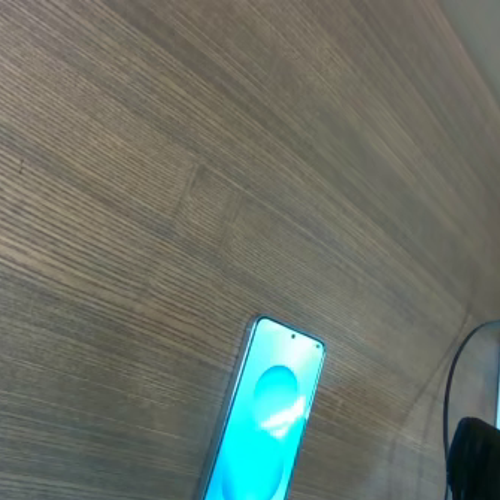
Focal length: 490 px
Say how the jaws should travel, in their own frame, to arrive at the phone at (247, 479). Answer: Roughly 1.6 cm right, 17.7 cm down and 14.2 cm forward.
